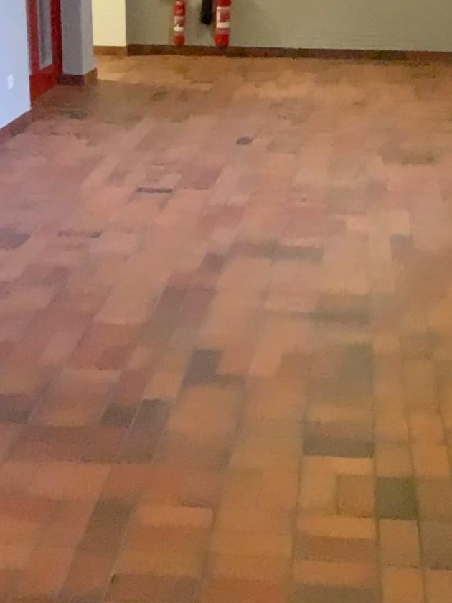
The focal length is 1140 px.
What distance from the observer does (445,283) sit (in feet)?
14.8

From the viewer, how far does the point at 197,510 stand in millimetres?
2932

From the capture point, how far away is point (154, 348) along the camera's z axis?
3.91 m

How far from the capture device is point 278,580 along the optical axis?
8.68 feet

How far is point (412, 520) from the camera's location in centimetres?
287

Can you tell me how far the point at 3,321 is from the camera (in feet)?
13.5

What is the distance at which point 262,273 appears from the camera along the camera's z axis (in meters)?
4.62

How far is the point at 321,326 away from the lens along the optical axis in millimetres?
4094
